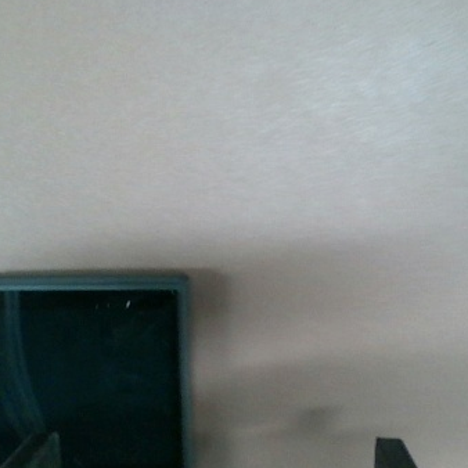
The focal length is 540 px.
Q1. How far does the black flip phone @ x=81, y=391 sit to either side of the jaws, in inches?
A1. Looks like 1.9 in to the left.

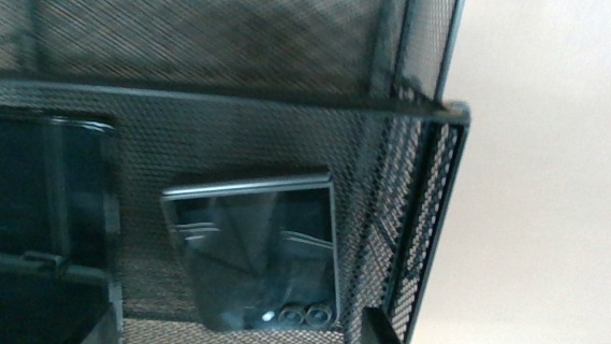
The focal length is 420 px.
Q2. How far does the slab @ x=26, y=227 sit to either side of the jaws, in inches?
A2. Looks like 4.8 in to the left.

